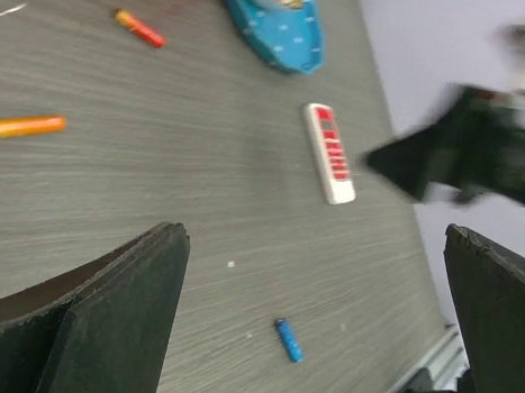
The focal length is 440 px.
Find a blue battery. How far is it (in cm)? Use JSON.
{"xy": [287, 339], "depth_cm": 40.5}
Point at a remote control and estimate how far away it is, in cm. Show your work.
Location: (331, 152)
Endpoints: (315, 104), (343, 203)
Span in the image = √((343 - 315)² + (203 - 104)²) = 103 px
True span ≈ 13.4 cm
Depth = focal length × true span / span in the image = 440 × 13.4 / 103 = 57.2 cm
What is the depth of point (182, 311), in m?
0.323
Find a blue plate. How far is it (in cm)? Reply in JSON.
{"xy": [281, 21], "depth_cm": 56.4}
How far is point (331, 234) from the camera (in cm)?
54.0
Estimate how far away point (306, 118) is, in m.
0.569
